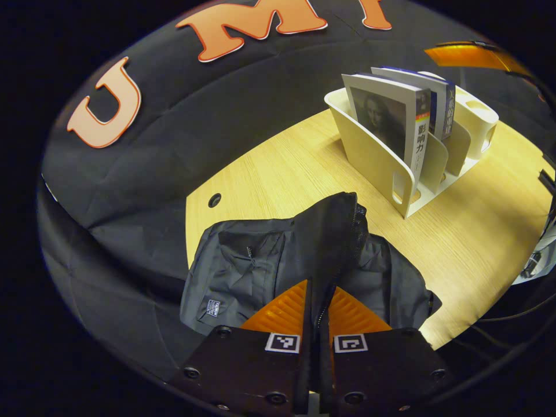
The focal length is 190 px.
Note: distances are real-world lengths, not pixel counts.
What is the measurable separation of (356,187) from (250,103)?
38.5 centimetres

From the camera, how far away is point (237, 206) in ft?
1.500

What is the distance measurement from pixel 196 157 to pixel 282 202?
32.6 cm

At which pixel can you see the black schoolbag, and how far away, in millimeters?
(267, 266), 286 millimeters

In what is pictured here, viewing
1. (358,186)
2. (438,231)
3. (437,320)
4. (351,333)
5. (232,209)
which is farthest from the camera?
(232,209)

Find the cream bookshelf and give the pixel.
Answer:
[383, 156]

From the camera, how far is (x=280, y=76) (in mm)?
387

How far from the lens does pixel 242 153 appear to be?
0.562m

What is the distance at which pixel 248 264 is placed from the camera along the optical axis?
0.302m

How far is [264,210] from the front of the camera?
40.5cm

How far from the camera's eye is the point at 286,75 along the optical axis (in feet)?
1.274

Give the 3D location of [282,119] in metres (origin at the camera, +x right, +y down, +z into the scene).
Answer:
(0.004, -0.313, 0.513)

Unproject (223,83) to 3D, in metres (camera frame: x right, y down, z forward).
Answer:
(-0.154, -0.349, 0.348)

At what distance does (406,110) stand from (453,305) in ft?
1.070

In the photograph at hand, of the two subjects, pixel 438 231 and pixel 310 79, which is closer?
pixel 438 231

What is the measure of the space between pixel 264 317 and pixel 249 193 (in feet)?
1.290

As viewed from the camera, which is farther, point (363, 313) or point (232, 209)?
point (232, 209)

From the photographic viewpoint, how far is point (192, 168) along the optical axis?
529 mm

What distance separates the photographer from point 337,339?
0.059 m

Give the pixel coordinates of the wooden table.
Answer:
(481, 231)

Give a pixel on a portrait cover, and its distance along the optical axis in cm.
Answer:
(386, 119), 20.6 cm
